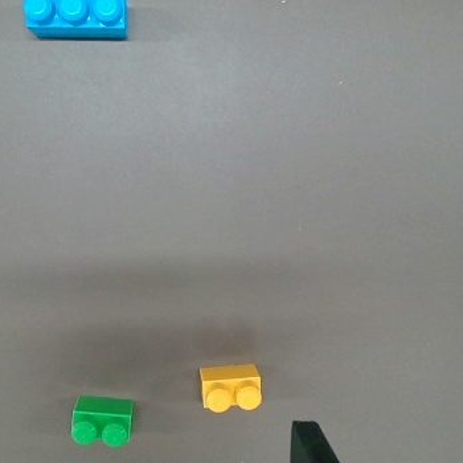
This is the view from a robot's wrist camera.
Set the gripper width for the yellow block: how wide is it?
1.8 in.
How much does the yellow block measure along its longest side?
2.5 in.
Estimate depth: the yellow block.
21.3 in.
